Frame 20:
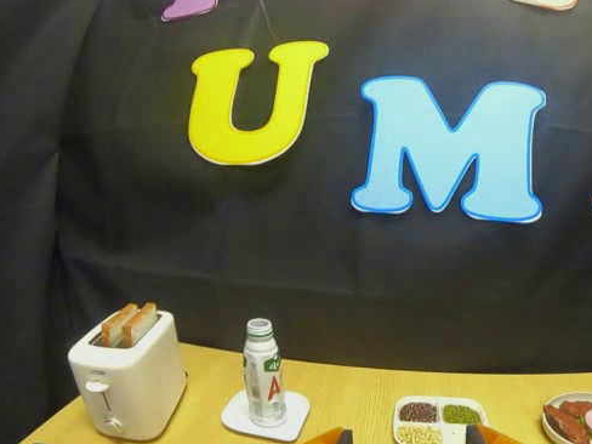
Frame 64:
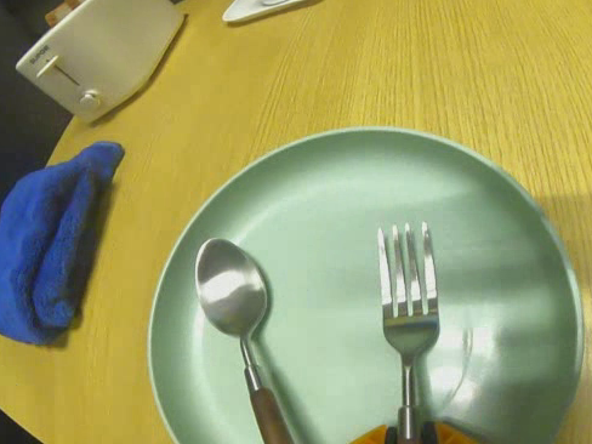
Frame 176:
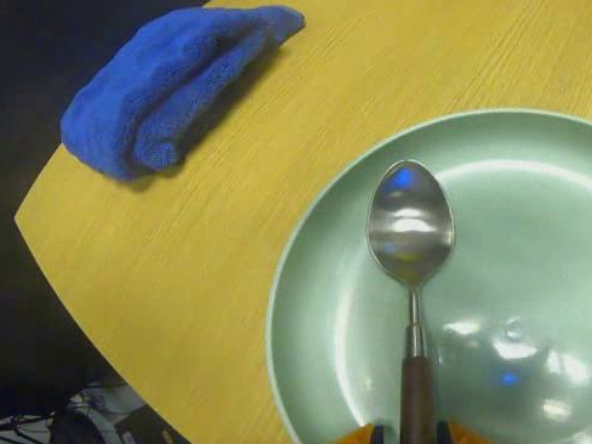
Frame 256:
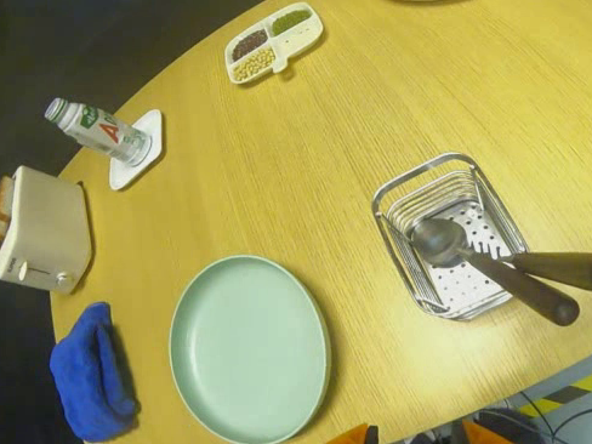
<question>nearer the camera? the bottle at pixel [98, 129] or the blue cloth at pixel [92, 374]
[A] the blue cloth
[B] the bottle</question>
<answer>A</answer>
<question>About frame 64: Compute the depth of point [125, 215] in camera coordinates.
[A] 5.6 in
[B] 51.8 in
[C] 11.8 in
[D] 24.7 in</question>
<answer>C</answer>
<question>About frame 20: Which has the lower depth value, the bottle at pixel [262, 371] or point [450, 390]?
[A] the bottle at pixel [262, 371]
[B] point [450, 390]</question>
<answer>A</answer>
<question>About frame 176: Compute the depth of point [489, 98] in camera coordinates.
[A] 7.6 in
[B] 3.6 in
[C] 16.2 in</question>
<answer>A</answer>
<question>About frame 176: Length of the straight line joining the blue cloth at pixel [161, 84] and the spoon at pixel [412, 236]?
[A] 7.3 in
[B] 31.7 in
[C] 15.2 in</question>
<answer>A</answer>
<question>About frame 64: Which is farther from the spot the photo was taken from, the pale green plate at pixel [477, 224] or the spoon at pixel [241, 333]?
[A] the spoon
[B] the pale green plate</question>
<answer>A</answer>
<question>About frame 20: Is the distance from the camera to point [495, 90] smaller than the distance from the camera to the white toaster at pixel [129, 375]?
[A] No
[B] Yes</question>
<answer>A</answer>
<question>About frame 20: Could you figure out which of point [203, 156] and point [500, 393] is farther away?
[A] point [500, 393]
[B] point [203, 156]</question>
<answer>B</answer>
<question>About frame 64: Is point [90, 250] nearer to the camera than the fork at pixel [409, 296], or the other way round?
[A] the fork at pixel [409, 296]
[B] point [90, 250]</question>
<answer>A</answer>
